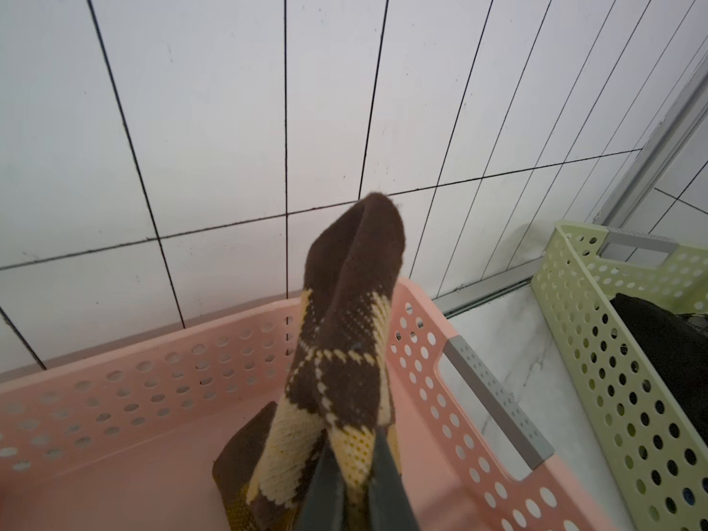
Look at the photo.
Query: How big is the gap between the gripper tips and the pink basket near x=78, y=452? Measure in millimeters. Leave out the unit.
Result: 205
